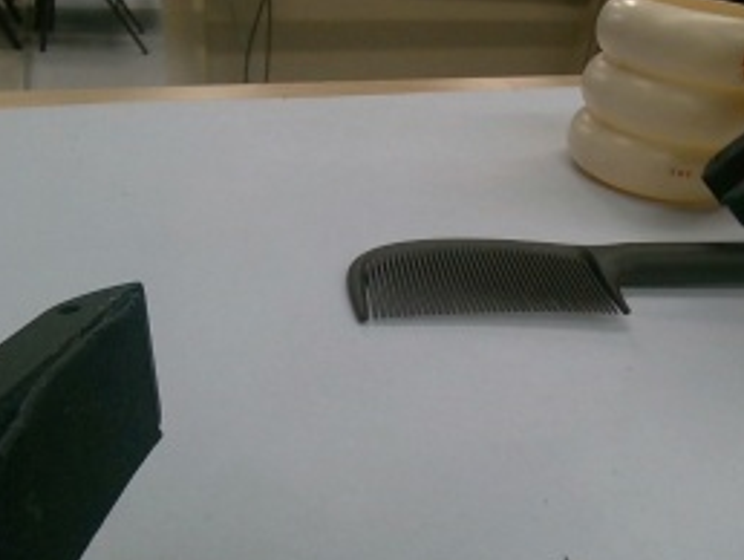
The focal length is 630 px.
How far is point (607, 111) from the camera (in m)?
0.351
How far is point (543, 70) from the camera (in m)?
1.939
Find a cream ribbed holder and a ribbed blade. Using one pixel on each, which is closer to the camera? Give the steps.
Cream ribbed holder: pixel (687, 59), depth ≈ 31.3 cm
Ribbed blade: pixel (442, 275), depth ≈ 26.3 cm
Compare the depths: 26.3 < 31.3
Answer: ribbed blade
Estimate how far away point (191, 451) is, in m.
0.179
